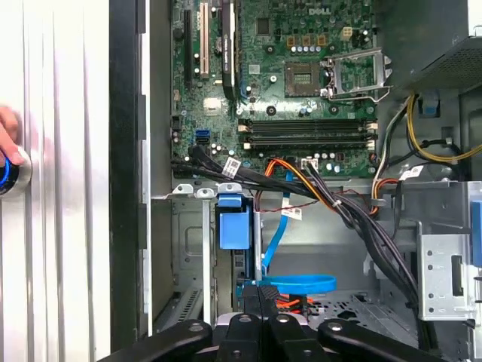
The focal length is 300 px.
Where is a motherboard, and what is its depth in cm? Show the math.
Location: (273, 75)
Edge pixels: (173, 87), (377, 88)
Apparent size = sqrt((377 - 173)^2 + (88 - 87)^2) = 204 px
True size: about 23.6 cm
Depth = focal length * true size / apparent size = 300 * 23.6 / 204 = 34.7 cm
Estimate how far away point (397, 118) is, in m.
0.35
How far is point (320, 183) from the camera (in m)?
0.31
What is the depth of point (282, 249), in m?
0.37
